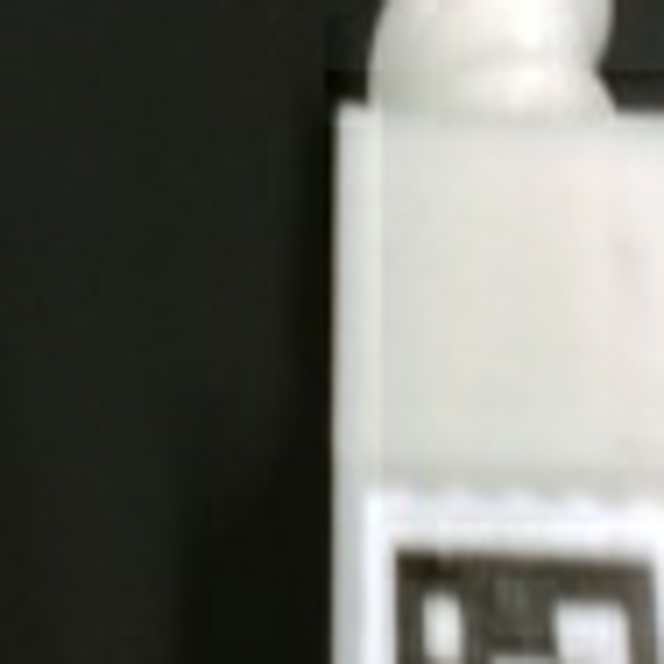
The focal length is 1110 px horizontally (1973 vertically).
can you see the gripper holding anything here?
no, there's nothing clearly being held by a gripper in this view.
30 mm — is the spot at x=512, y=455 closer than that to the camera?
nope
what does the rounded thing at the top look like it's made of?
pale, smooth plastic, by the look of it
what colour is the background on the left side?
it's a very dark, nearly black colour.
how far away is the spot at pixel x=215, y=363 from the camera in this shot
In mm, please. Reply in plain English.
From the lens, the spot at pixel x=215, y=363 is about 121 mm away.
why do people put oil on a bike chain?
it cuts down friction and helps keep the chain from rusting.
